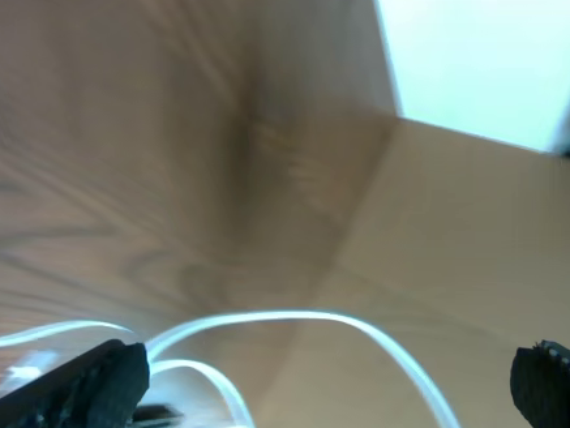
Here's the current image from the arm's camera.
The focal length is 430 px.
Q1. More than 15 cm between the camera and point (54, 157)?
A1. yes

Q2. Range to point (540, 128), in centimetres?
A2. approx. 81.8 cm

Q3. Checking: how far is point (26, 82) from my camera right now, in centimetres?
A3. approx. 32.7 cm

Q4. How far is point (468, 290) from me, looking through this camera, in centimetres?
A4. approx. 85.6 cm

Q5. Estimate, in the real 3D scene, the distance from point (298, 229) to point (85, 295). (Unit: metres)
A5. approx. 0.409 m

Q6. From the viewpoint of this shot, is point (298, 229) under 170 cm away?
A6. yes

